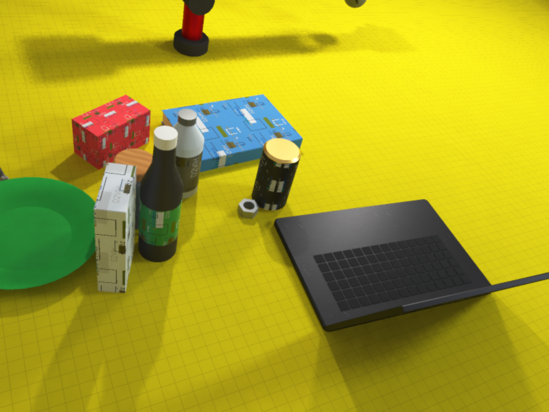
Prompt: What's the range from the camera to the spot at pixel (483, 72) in inches? Leave out the unit.
Response: 60.8

Prompt: I'm trying to figure out how much farther back the spot at pixel (193, 39) is than the bottle @ (160, 200). Any idea in inches? Leave out the unit.
Response: 21.1

Prompt: How far does the camera sit from the nut @ (248, 205) in inches? Leave out the unit.
Response: 36.2

Prompt: Checking: how far is the box @ (110, 130) from my camera right now in inches? Leave out the unit.
Response: 34.8

Prompt: How far away from the viewer does the spot at pixel (335, 231) sit in inches? Leave out the unit.
Response: 35.9

Prompt: Compared with the spot at pixel (265, 105), is the spot at pixel (152, 228) farther from the camera? Write 1 for yes and 0 for no.
Response: 0

